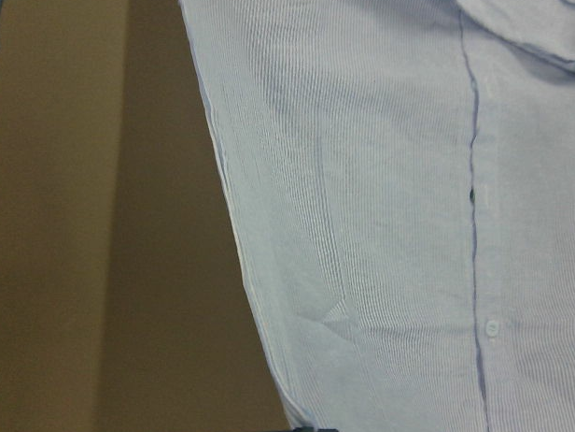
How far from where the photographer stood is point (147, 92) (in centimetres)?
33.0

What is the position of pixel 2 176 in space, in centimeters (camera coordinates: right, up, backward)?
(-19.4, 2.7, -29.3)

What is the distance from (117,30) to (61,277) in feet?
0.617

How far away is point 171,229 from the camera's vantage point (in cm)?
31.9

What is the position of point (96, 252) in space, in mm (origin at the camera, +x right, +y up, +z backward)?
(-134, -26, -303)

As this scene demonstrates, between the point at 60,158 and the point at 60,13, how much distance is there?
0.110 m

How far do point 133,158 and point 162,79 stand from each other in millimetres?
67

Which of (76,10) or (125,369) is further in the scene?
(76,10)

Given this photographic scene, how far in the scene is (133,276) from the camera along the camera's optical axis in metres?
0.307

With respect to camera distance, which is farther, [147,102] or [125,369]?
[147,102]

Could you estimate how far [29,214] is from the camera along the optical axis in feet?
0.967

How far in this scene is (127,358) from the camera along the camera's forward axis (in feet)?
0.975

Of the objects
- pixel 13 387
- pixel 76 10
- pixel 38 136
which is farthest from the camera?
pixel 76 10

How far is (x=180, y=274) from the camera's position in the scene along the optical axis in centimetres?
31.5

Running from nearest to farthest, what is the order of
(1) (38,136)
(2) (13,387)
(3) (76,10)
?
(2) (13,387)
(1) (38,136)
(3) (76,10)

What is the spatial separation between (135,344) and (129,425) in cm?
5.3

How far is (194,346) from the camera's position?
12.20 inches

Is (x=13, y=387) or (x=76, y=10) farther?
(x=76, y=10)

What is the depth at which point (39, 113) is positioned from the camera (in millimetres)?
306

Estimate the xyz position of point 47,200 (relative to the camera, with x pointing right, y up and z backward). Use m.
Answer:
(-0.166, 0.011, -0.299)

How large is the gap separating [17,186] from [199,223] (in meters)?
0.125

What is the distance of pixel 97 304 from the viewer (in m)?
0.298

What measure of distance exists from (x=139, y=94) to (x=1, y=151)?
102 millimetres
